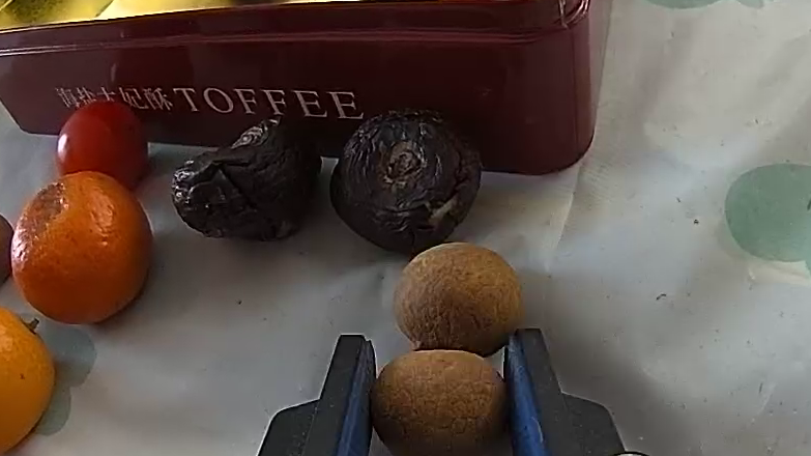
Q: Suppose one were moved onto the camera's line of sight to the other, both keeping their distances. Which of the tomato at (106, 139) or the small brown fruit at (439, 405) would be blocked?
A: The tomato
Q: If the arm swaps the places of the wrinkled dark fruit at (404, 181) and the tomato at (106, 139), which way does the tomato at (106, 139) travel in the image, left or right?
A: Right
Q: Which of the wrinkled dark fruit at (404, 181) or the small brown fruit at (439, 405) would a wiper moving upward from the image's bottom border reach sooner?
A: The small brown fruit
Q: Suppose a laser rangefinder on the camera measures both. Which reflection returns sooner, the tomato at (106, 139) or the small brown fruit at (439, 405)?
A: The small brown fruit
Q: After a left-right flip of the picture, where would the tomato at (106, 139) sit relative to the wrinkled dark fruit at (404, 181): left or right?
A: Right
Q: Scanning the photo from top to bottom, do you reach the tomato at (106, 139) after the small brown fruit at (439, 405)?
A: No
